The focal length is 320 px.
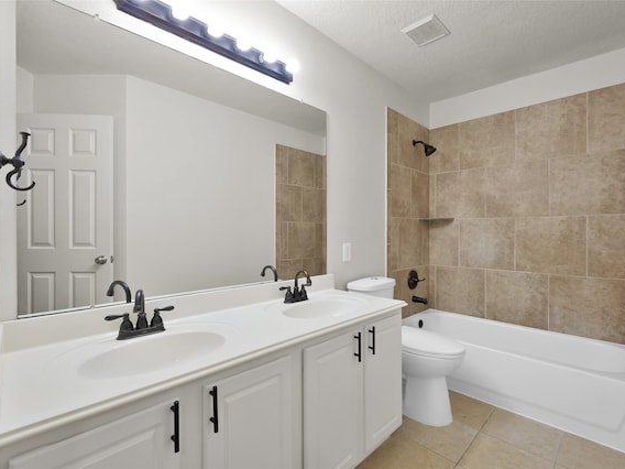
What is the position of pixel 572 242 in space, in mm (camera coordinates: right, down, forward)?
(1932, 62, 2312)

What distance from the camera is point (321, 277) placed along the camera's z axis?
6.58 ft

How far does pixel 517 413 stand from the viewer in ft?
6.71

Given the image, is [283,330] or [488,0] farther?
[488,0]

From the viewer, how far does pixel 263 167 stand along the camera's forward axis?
1.75 meters

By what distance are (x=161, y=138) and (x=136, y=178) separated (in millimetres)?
205

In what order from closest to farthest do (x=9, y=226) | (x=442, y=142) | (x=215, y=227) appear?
(x=9, y=226) → (x=215, y=227) → (x=442, y=142)

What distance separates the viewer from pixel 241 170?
1660 mm

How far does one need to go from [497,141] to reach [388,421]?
7.67ft

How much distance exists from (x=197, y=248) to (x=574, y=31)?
2.59m

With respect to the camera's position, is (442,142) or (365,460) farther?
(442,142)

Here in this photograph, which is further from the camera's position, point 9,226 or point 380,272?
point 380,272

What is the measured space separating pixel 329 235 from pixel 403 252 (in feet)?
3.07

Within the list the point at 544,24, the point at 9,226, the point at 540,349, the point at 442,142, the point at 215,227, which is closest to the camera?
the point at 9,226

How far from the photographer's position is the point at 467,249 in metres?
2.82

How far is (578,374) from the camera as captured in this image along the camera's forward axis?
1.82 metres

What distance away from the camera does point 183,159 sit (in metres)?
1.44

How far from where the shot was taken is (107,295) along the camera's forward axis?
4.07 ft

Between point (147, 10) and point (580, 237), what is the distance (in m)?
2.95

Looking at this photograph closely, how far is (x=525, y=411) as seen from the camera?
2021mm

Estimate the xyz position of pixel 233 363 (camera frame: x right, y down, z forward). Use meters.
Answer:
(-0.24, 0.39, 0.98)

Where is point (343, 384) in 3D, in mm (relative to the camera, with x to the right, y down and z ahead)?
(140, 661, 1401)

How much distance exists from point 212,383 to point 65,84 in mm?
1157
